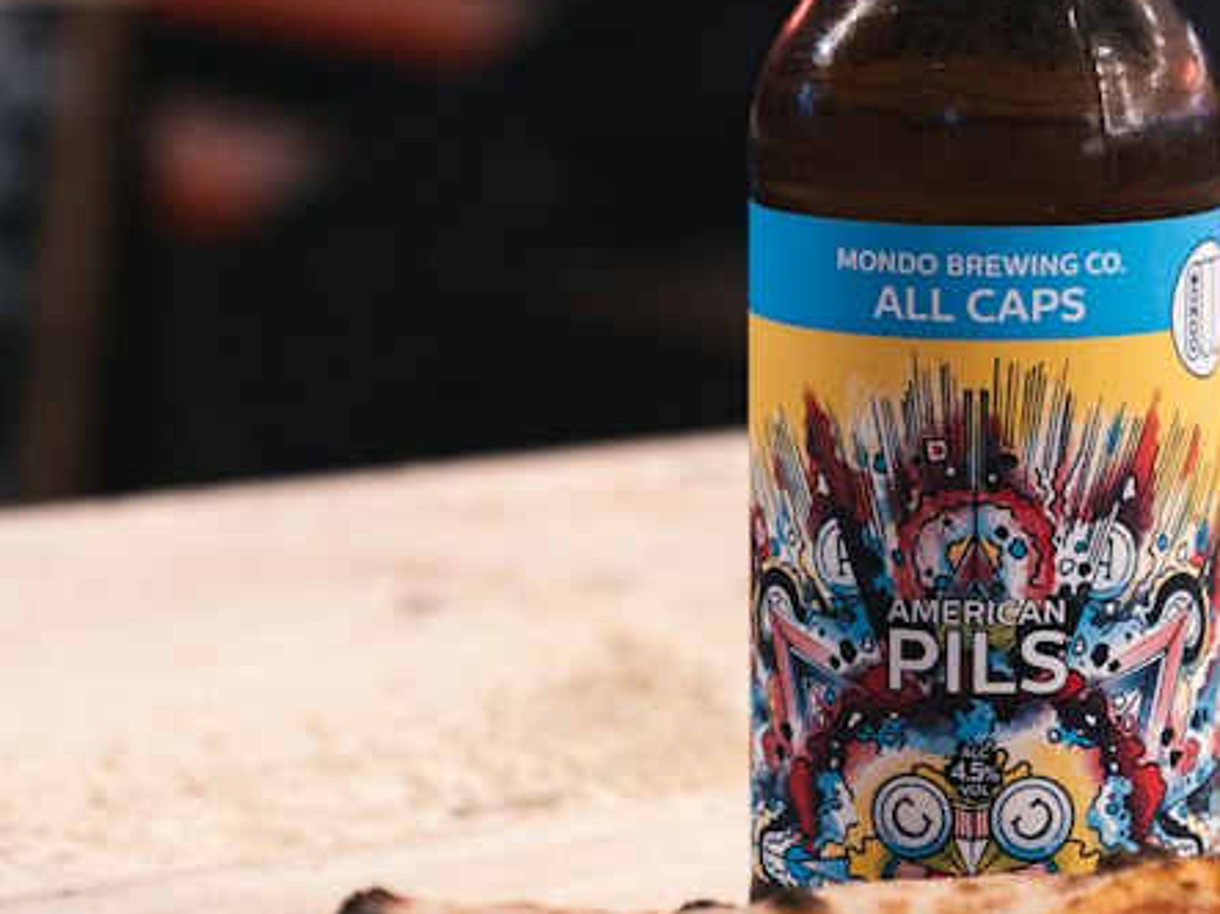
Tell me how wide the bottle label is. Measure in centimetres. 6.0
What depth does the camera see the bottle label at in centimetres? 79.1
